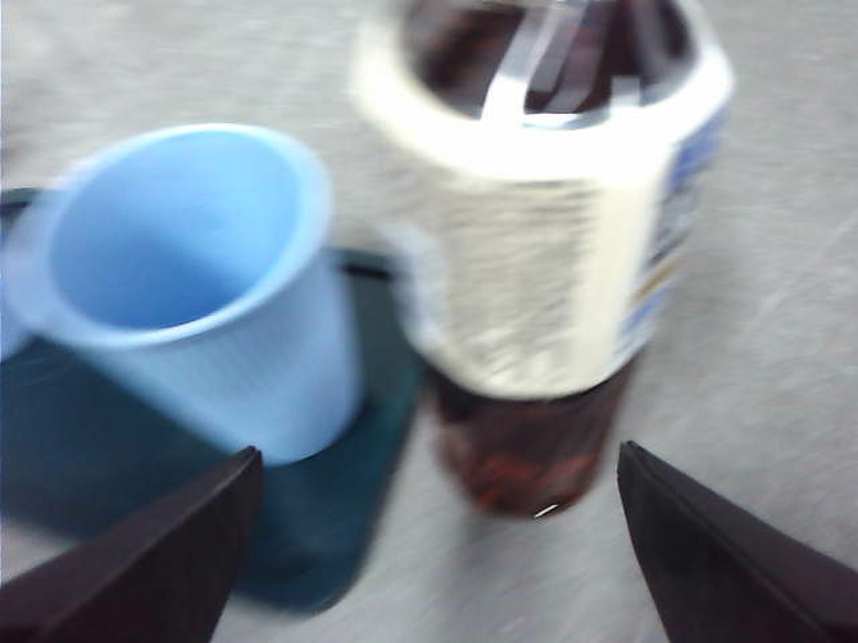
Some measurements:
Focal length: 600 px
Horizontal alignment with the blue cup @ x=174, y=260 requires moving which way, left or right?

left

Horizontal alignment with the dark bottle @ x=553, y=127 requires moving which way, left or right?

right

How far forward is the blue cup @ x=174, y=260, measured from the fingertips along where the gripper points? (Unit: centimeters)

10.5

